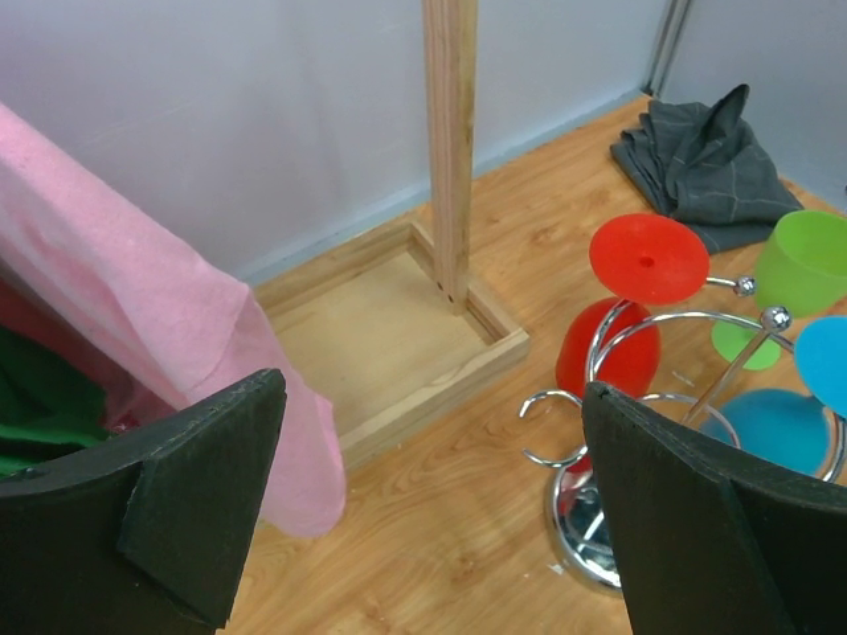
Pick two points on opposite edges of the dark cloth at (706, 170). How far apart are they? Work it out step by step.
True size ~ 18.4 cm
Endpoints: (647, 197), (761, 146)
Size in the image = sqrt((761 - 647)**2 + (197 - 146)**2) = 125 px
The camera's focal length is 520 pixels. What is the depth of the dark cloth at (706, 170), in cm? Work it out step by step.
Distance = focal length * true size / size in the image = 520 * 18.4 / 125 = 76.5 cm
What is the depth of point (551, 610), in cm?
45.1
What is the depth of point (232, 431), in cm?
11.3
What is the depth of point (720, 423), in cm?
39.7
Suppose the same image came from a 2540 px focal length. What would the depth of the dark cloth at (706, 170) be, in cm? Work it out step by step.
Distance = focal length * true size / size in the image = 2540 * 18.4 / 125 = 373.9 cm
